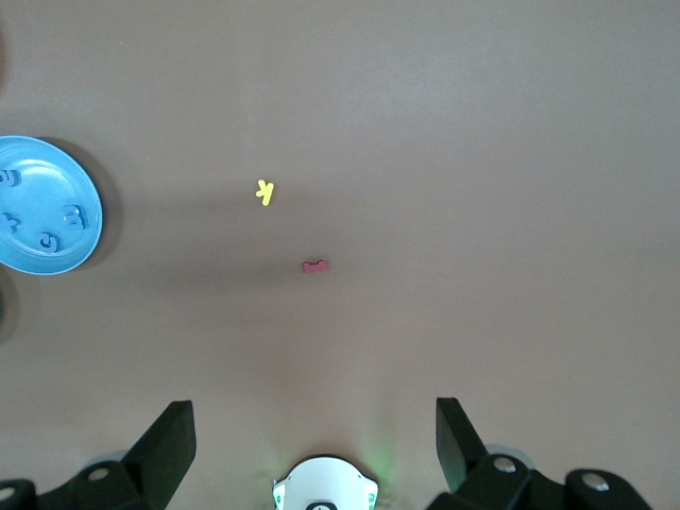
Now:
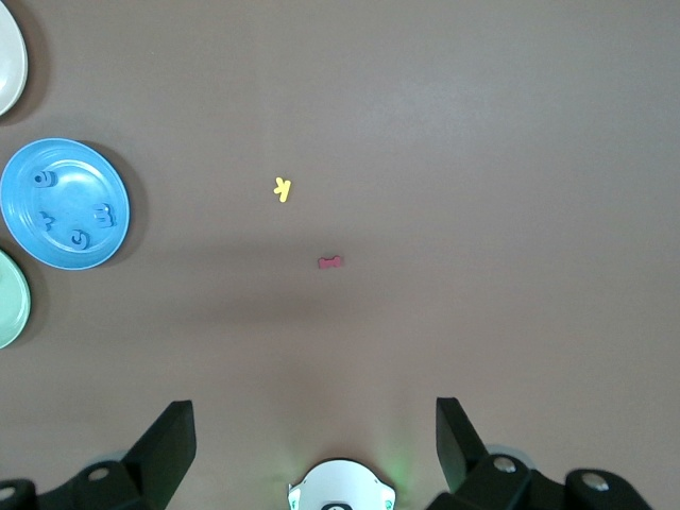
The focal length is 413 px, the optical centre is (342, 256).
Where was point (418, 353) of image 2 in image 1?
[402, 354]
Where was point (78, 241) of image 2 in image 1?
[47, 244]
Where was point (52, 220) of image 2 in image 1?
[18, 222]
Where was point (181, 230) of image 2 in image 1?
[158, 232]
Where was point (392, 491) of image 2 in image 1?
[375, 484]
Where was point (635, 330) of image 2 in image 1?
[613, 332]
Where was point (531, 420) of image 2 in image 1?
[510, 416]
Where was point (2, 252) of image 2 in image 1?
out of view
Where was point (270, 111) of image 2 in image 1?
[251, 109]
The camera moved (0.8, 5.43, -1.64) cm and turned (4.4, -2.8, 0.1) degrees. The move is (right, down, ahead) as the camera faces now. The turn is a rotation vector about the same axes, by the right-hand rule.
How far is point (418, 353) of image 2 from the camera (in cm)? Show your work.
Match in image 1: (402, 354)
Lens distortion: small
Corrected for the turn = (402, 354) rotated by (-4.4, 2.8, -0.1) degrees = (425, 389)
Disparity in y = 389 - 353 = 36 px
Pixels from centre = 389 - 256 = 133 px
Depth = (focal length * move down - pixels from centre * move ahead) / disparity = (413 * 5.43 - 133 * (-1.64)) / 36 = (2242.59 - (-218.12)) / 36 = 2460.71 / 36 = 68.4 cm
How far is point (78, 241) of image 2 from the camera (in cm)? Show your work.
Match in image 1: (47, 244)
Lens distortion: small
Corrected for the turn = (47, 244) rotated by (-4.4, 2.8, -0.1) degrees = (76, 276)
Disparity in y = 276 - 241 = 35 px
Pixels from centre = 276 - 256 = 20 px
Depth = (focal length * move down - pixels from centre * move ahead) / disparity = (413 * 5.43 - 20 * (-1.64)) / 35 = (2242.59 - (-32.8)) / 35 = 2275.39 / 35 = 65.0 cm
